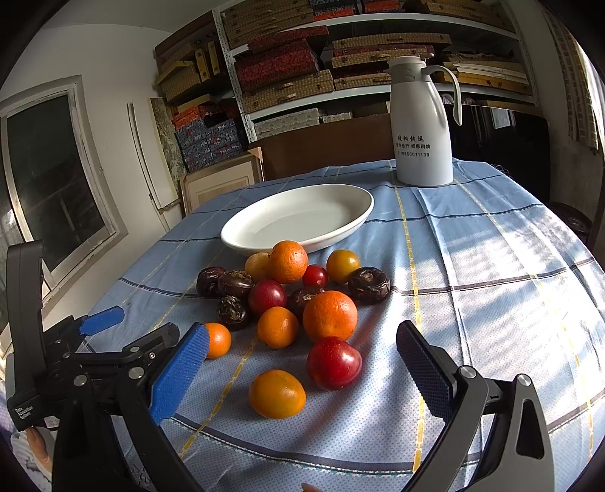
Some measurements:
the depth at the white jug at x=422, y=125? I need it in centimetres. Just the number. 37.0
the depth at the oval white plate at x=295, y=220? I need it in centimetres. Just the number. 41.8
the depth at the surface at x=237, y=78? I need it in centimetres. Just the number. 103.4
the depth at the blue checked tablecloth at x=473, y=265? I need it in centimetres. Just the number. 21.5
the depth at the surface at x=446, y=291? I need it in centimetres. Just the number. 20.0
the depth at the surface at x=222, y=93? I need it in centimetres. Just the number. 138.1
